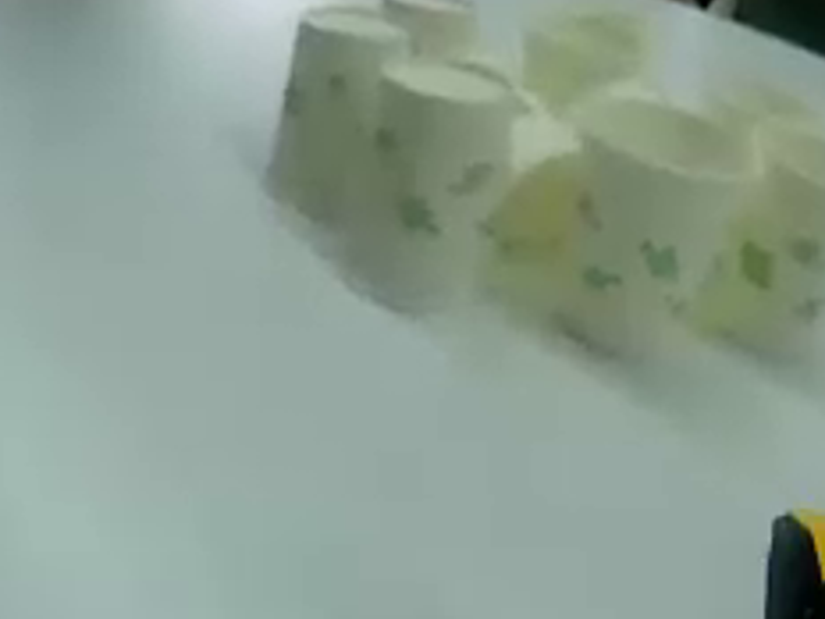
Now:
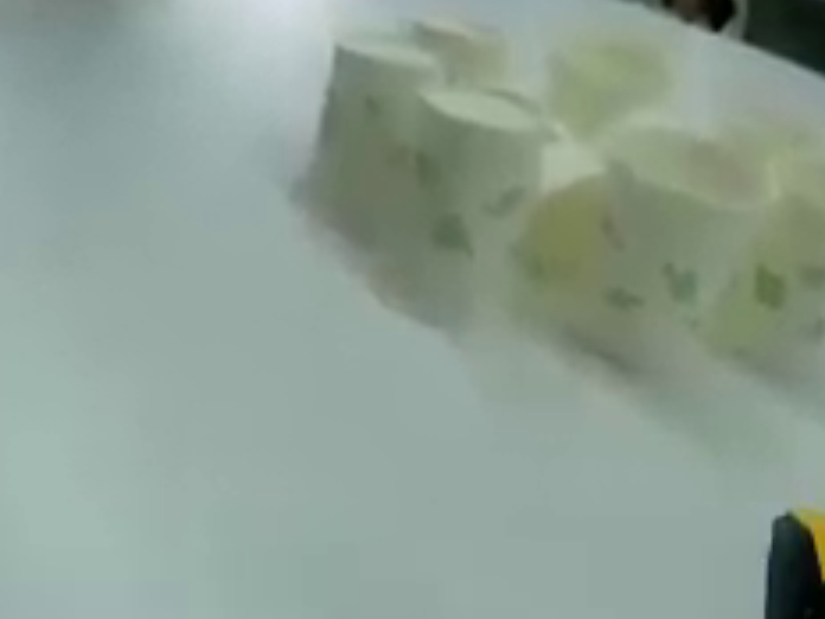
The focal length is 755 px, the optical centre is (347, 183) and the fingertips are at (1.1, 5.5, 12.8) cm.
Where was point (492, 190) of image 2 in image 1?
[457, 166]
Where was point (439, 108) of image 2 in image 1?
[401, 82]
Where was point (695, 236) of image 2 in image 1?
[676, 212]
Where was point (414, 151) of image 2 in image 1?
[375, 126]
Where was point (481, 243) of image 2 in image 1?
[448, 222]
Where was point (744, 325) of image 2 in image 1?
[731, 305]
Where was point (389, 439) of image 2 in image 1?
[351, 432]
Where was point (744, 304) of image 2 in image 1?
[731, 283]
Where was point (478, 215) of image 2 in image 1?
[443, 192]
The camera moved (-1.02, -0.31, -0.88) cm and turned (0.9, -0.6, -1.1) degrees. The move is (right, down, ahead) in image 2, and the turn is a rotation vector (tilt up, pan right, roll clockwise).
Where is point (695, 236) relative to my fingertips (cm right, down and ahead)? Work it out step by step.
Same point in image 1: (676, 212)
Lens distortion: too large to triangulate
Depth by eye ≈ 25.3 cm
Right of the camera ≈ 12.6 cm
Down from the camera ≈ 1.9 cm
Offset = (right, down, depth) − fingertips = (12.6, 1.9, 25.3) − (1.1, 5.5, 12.8) = (11.5, -3.6, 12.5) cm
Between the fingers? no
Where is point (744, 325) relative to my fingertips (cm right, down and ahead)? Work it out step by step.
Same point in image 1: (731, 305)
Lens distortion: too large to triangulate
Depth by eye ≈ 29.4 cm
Right of the camera ≈ 17.4 cm
Down from the camera ≈ 6.2 cm
Offset = (right, down, depth) − fingertips = (17.4, 6.2, 29.4) − (1.1, 5.5, 12.8) = (16.3, 0.7, 16.6) cm
Between the fingers? no
